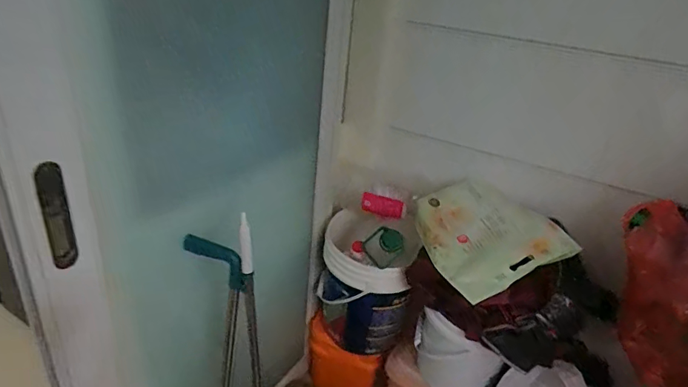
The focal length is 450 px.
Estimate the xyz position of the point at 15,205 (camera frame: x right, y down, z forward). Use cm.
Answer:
(-44.4, 1.6, 61.2)

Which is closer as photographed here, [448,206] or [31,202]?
[31,202]

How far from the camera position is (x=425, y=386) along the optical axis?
50.58 inches

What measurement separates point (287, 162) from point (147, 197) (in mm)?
317

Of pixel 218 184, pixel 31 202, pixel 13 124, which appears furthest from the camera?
pixel 218 184

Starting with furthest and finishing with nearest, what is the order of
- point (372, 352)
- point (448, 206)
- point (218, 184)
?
point (372, 352) → point (448, 206) → point (218, 184)

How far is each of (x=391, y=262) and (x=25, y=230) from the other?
0.75 meters

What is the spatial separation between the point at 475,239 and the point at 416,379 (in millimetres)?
488

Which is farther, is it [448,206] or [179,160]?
[448,206]

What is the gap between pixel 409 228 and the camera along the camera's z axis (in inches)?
43.72

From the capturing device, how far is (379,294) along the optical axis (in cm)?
118.6

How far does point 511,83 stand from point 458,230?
21.17 inches

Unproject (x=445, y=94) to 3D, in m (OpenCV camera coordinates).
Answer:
(0.291, -0.286, 1.300)

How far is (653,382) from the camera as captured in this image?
3.265ft

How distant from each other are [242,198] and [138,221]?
0.23m

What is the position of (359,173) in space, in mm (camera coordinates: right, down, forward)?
(46, -59, 1349)

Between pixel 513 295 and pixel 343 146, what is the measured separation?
59.9 centimetres

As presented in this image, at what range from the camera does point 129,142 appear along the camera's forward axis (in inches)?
31.63

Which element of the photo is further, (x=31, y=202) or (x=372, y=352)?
(x=372, y=352)

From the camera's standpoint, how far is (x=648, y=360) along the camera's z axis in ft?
3.22

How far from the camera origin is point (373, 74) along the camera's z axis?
3.969ft

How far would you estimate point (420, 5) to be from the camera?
3.938 ft

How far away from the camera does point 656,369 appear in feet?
3.20
